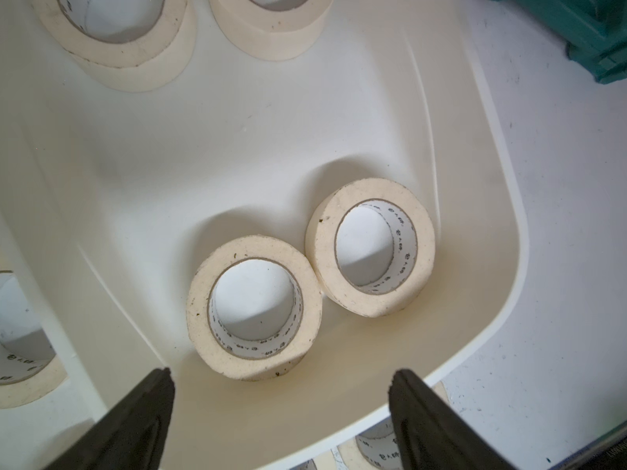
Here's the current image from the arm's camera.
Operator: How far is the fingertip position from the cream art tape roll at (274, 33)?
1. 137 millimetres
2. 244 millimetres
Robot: 2.
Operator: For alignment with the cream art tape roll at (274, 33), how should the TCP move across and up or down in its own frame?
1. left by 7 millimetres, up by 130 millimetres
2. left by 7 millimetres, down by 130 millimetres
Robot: 1.
